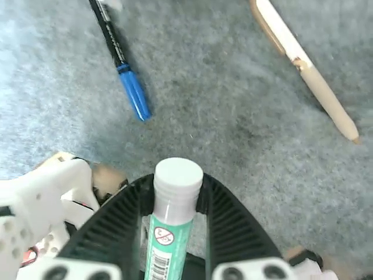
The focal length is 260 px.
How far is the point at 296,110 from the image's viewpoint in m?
0.206

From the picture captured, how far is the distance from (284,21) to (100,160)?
0.193m

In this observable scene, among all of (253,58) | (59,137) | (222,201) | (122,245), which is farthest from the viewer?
(59,137)

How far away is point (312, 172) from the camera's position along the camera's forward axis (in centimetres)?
21.6

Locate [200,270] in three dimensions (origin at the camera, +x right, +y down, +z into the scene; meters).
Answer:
(0.008, 0.125, 0.254)

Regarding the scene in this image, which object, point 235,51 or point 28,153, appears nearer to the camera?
point 235,51

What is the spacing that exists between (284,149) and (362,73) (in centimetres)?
7.8

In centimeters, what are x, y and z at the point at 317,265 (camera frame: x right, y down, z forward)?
(11.2, 11.1, 23.4)

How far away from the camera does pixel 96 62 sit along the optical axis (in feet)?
0.727

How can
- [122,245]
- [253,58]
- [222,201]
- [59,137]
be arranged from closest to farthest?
[122,245]
[222,201]
[253,58]
[59,137]

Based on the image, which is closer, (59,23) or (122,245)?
(122,245)

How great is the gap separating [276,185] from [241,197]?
0.105ft

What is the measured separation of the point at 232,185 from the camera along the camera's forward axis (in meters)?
0.230

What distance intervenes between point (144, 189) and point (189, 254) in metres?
0.163

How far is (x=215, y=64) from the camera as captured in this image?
20.7cm

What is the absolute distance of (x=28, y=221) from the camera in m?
0.152

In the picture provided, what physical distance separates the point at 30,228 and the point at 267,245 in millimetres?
136

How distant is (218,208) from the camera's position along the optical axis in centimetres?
10.8

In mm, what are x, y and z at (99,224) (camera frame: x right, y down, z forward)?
(-33, 30, 93)

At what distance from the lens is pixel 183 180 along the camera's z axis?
0.117 m

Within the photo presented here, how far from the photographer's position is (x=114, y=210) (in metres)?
0.101

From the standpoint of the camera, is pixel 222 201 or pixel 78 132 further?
pixel 78 132

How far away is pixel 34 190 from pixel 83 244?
99 mm
